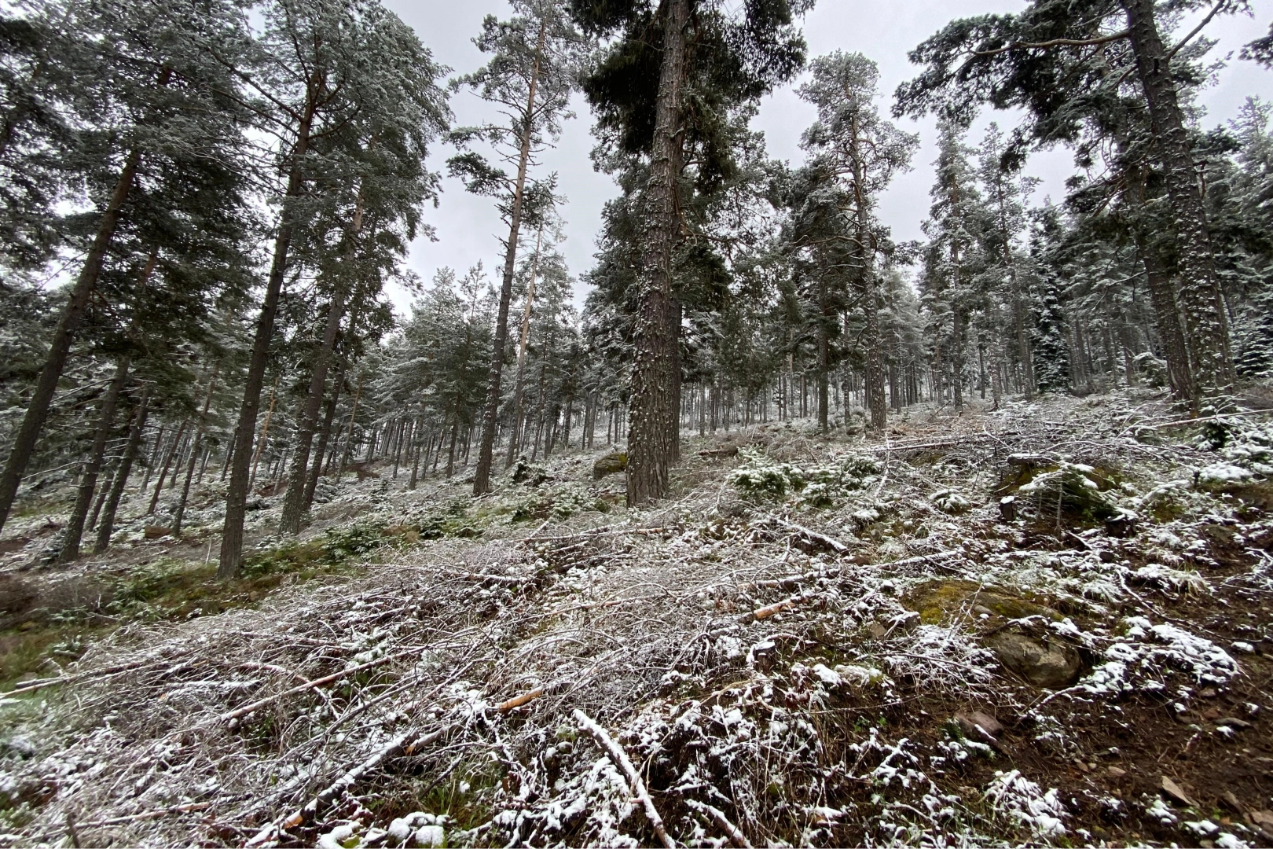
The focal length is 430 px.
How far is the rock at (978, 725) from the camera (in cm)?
207.6
